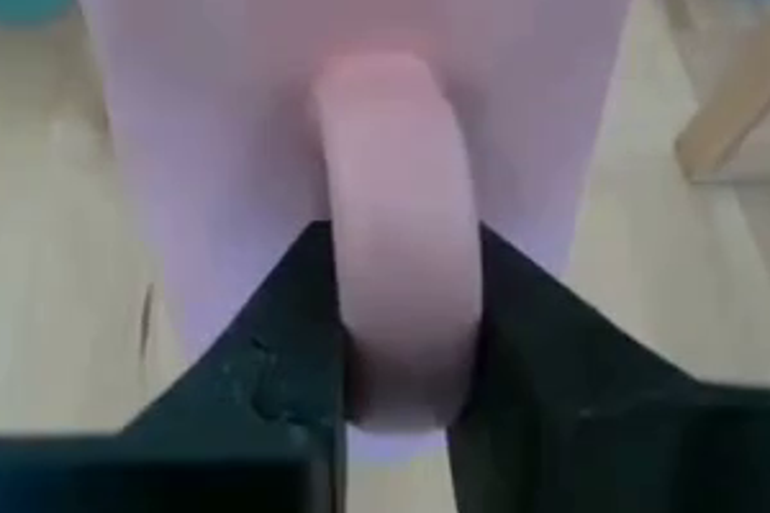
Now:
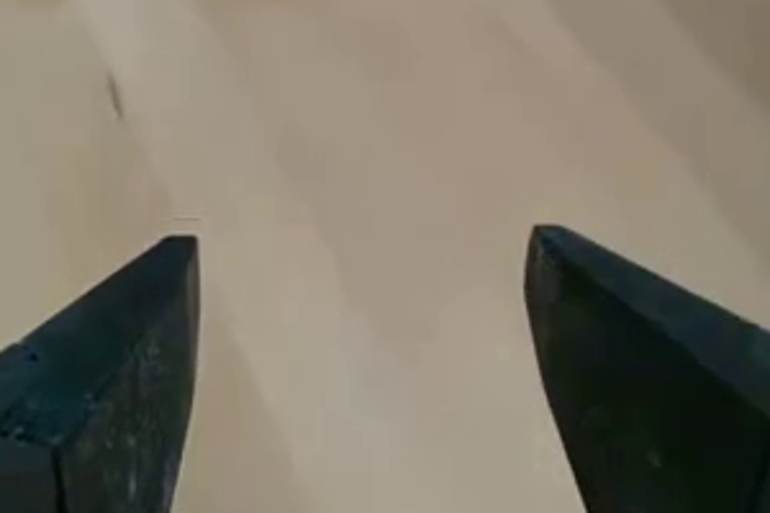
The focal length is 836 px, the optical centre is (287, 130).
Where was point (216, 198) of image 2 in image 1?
hidden
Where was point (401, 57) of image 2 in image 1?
hidden
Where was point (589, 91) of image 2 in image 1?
out of view
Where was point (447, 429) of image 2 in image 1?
out of view
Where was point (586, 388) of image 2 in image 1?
on the gripper
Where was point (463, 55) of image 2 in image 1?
hidden
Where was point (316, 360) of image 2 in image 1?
out of view
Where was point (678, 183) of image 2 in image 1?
out of view
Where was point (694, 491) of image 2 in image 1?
on the gripper
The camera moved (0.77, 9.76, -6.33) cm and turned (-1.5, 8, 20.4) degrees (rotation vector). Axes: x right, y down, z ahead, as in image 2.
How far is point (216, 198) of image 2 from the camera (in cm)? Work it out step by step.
Same point in image 1: hidden, so can't triangulate
Depth by eye ≈ 33.5 cm
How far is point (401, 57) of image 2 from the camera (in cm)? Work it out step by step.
Same point in image 1: hidden, so can't triangulate
Depth by eye ≈ 36.5 cm
